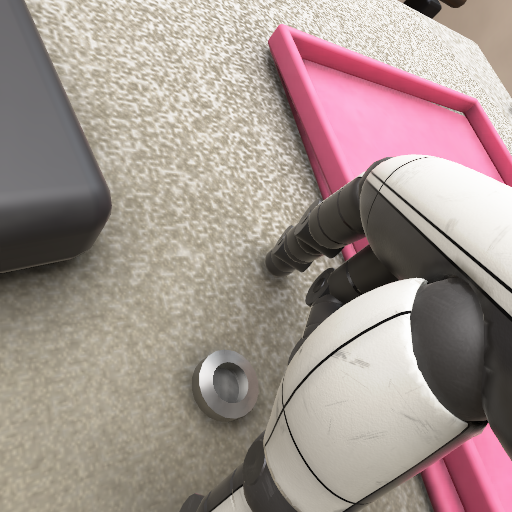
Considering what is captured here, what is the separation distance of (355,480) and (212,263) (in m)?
0.174

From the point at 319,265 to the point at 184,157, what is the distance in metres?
0.117

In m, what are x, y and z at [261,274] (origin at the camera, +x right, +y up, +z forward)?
(0.003, -0.011, 0.287)

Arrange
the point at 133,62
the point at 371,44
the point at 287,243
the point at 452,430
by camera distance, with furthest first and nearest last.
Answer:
the point at 371,44, the point at 133,62, the point at 287,243, the point at 452,430

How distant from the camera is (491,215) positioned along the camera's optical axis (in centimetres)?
10.5

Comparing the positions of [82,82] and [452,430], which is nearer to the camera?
[452,430]

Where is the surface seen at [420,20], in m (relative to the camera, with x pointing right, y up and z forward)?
(0.263, 0.376, 0.739)

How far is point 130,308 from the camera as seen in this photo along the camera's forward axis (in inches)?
8.95

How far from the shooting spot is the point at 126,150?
0.273m

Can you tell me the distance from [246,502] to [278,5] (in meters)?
0.478

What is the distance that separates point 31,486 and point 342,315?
0.457ft

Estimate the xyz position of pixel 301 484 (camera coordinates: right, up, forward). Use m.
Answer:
(0.012, -0.058, 0.117)

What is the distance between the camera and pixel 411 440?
0.329ft

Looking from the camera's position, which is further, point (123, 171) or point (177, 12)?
point (177, 12)

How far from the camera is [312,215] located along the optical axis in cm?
22.0

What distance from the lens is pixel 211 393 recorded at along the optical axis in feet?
0.719

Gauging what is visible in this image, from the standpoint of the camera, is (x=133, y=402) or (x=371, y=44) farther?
(x=371, y=44)

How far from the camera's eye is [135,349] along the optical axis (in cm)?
21.9

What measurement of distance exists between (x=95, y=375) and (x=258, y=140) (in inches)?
8.48

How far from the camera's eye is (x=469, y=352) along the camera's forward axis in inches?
3.63

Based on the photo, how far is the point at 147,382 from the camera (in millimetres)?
215

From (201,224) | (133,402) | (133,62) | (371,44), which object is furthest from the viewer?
(371,44)

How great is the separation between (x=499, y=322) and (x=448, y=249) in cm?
2.5
